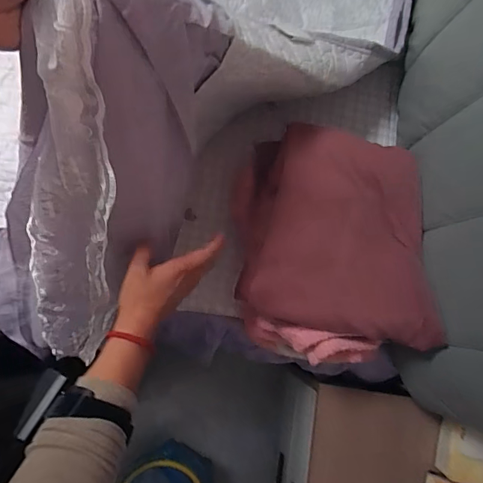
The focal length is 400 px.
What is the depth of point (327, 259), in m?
0.543
